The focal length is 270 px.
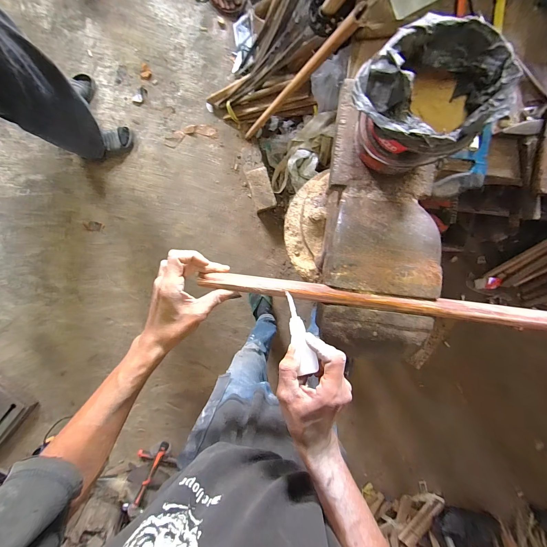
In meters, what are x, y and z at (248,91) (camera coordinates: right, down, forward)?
(-0.104, -0.747, 1.112)

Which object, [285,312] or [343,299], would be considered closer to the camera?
[343,299]

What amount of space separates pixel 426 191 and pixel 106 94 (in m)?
1.473

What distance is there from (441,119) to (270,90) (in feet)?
3.294

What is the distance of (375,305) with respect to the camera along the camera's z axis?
352 mm

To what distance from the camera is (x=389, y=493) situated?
153.8cm

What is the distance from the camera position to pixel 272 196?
1.160 m

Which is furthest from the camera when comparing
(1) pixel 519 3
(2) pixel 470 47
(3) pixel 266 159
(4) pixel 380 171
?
(3) pixel 266 159

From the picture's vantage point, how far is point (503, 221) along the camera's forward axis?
1044 mm

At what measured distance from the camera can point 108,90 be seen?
124.1 cm

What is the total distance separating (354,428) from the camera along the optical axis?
59.39 inches

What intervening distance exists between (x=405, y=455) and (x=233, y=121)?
1962 mm

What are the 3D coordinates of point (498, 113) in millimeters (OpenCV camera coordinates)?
(211, -151, 255)

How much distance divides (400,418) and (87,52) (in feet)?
7.861

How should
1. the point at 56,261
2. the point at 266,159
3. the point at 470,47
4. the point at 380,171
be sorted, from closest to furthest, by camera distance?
the point at 470,47, the point at 380,171, the point at 266,159, the point at 56,261

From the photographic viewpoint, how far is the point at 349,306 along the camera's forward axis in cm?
35.8

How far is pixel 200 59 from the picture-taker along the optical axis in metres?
1.219

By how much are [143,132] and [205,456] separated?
1.354 metres

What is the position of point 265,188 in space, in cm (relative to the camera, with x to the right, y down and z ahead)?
(-3.3, -36.3, 115.1)

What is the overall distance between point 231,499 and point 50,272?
1479 mm

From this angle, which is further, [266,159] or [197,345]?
[197,345]

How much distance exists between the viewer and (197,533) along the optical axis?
256mm

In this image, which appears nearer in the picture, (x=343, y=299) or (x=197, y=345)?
(x=343, y=299)
